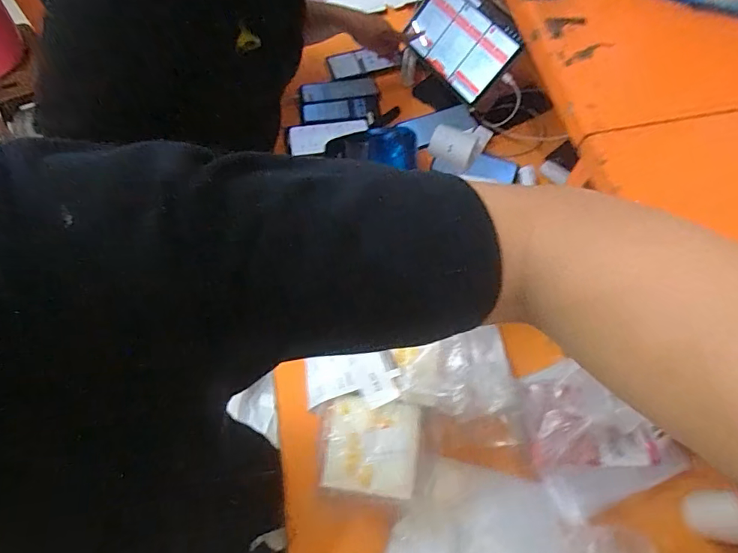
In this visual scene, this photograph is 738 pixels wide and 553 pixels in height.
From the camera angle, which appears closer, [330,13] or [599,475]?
[599,475]

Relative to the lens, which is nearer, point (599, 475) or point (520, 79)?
point (599, 475)

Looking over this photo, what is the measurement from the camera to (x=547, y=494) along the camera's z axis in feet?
2.133

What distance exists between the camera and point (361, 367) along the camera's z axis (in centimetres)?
57.3

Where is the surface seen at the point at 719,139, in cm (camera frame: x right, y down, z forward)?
(34.6, -13.5, 45.6)

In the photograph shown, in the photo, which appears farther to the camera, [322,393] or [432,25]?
[432,25]

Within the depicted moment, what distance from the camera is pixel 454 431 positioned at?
0.699 meters

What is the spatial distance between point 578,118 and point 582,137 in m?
0.023

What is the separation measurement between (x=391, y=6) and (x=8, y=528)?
1.181 meters

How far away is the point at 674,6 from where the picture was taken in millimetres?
537

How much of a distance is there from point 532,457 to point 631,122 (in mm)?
441

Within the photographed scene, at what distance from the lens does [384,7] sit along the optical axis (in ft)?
3.534

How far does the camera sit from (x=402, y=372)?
0.576 metres

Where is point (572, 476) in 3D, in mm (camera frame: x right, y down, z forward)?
(287, 283, 651)

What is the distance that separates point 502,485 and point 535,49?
56.9 centimetres

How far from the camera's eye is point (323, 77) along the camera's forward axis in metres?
1.036

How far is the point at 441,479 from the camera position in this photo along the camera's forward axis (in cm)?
66.6

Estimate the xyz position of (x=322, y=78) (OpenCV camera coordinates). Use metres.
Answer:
(-0.106, -0.447, 1.040)

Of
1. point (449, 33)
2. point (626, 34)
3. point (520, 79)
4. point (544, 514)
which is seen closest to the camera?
point (626, 34)

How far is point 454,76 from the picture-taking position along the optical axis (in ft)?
3.017

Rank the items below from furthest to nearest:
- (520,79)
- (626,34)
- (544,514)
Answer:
1. (520,79)
2. (544,514)
3. (626,34)

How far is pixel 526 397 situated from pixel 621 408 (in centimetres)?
11.8

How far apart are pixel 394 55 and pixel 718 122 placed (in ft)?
2.158
